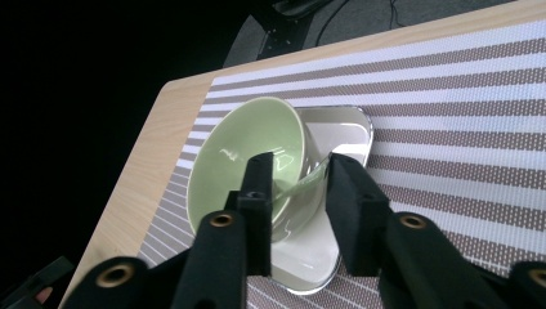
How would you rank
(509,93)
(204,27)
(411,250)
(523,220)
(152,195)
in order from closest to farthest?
(411,250)
(523,220)
(509,93)
(152,195)
(204,27)

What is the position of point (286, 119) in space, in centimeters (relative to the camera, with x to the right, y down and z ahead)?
(1.1, -2.8, 22.6)

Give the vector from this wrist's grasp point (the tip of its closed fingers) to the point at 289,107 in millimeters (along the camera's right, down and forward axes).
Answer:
(3, -41, 92)

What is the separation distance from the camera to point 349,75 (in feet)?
0.888

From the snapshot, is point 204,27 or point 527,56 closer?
point 527,56

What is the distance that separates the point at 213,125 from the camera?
1.283ft

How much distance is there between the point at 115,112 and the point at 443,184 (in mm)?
1145

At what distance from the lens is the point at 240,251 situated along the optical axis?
0.191ft

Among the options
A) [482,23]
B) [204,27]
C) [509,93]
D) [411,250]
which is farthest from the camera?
[204,27]

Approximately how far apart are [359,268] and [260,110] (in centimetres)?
17.4

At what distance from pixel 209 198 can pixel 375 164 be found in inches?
5.59

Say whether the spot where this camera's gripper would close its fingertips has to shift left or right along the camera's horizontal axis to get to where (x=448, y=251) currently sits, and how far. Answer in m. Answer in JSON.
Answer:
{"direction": "right", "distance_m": 0.029}

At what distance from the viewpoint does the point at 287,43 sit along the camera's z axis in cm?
148.5

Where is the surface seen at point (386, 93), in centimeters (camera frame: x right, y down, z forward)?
(9.7, -5.2, 23.6)

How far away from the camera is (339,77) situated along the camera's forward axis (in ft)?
0.911

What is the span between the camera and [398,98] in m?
0.228

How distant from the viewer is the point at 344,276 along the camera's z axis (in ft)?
0.652

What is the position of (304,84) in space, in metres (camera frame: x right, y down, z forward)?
(0.035, -0.076, 0.306)

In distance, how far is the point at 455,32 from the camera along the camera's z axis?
0.220 meters

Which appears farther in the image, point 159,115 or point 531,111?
point 159,115

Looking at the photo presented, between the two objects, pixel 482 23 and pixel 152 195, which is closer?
pixel 482 23

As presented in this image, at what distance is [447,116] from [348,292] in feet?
0.467

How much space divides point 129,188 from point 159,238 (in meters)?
0.162

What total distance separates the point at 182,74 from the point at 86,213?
0.688 meters

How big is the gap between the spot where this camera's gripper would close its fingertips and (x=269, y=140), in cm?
14.9

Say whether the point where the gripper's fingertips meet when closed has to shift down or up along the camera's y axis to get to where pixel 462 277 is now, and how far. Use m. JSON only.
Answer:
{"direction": "down", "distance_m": 0.016}

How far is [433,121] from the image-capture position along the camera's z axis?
0.203 meters
